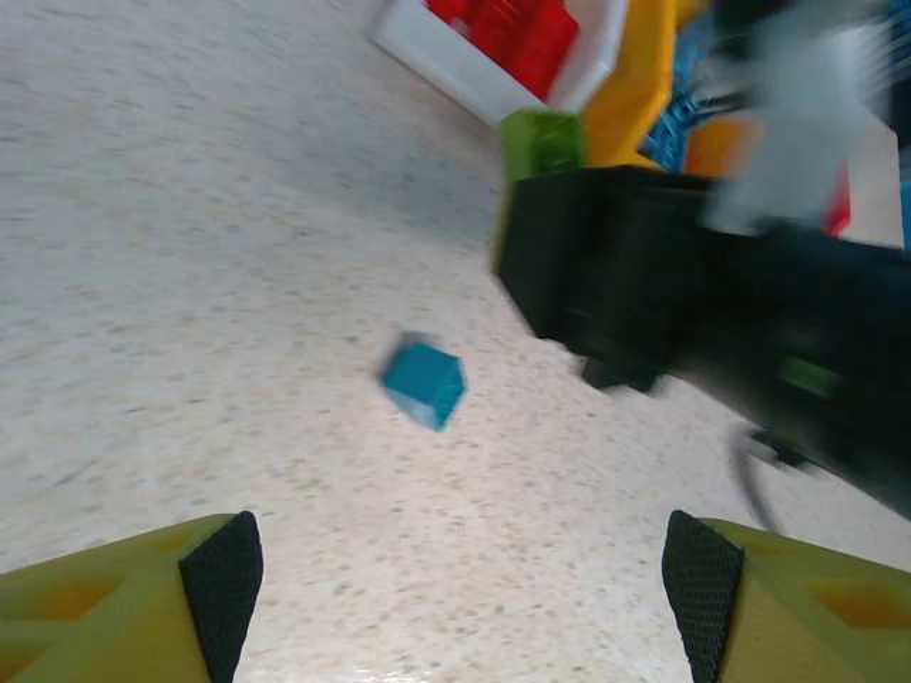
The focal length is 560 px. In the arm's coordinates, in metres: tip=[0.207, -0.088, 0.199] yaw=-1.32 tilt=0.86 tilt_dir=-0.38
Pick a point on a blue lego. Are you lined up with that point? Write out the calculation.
Blue lego: at (424, 382)
Going straight down, the gripper lands at: (227, 480)
Offset right in the picture ~ 0.088 m
Offset up in the picture ~ 0.048 m
Picture right, in the arm's axes = (cos(yaw), sin(yaw)) = (cos(-1.32), sin(-1.32)) = (0.248, -0.969)
Picture up, in the arm's axes = (-sin(yaw), cos(yaw)) = (0.969, 0.248)
Move = offset right * picture right + offset up * picture up = 0.088 * (0.248, -0.969) + 0.048 * (0.969, 0.248) = (0.068, -0.073) m
Goal = tip + move = (0.207, -0.088) + (0.068, -0.073) = (0.275, -0.161) m
Distance to move = sqrt(0.068**2 + (-0.073)**2) = 0.100 m
Lined up (within 0.02 m)? 0.100 >= 0.02, so no
